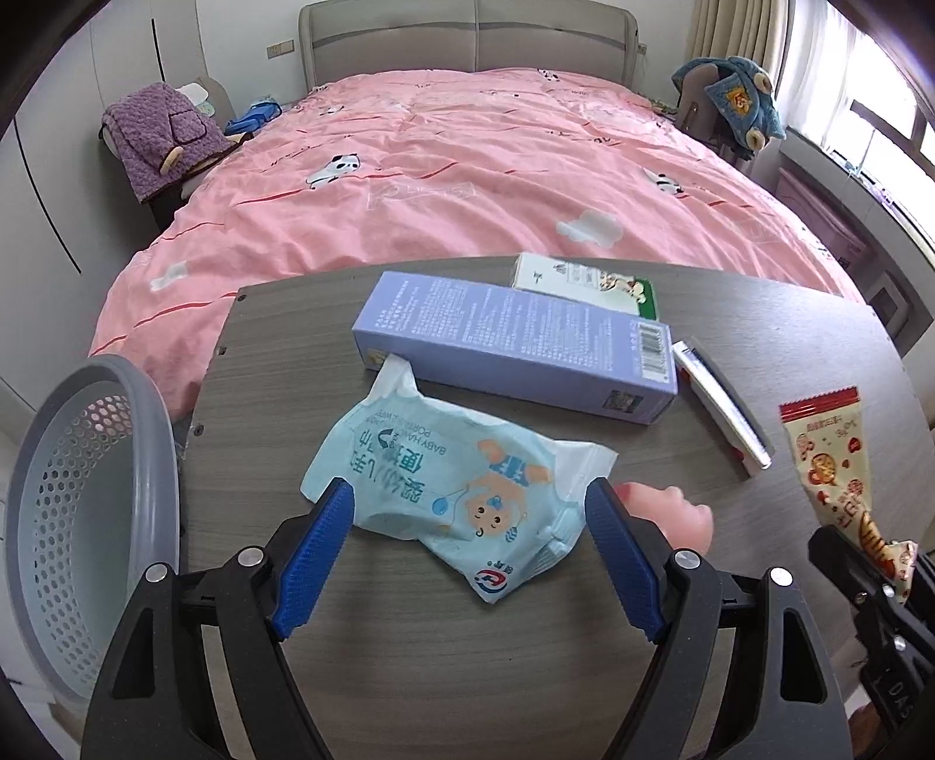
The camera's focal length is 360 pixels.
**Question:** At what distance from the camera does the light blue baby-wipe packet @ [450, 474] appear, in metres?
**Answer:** About 0.124 metres from the camera.

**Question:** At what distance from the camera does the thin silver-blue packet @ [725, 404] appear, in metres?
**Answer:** About 0.154 metres from the camera.

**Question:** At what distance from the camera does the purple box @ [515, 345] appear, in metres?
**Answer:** About 0.150 metres from the camera.

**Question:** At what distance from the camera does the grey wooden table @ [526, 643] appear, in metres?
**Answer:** About 0.117 metres from the camera.

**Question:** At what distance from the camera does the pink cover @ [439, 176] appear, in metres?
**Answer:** About 0.435 metres from the camera.

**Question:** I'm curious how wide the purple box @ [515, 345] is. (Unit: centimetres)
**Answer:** 5.2 centimetres wide.

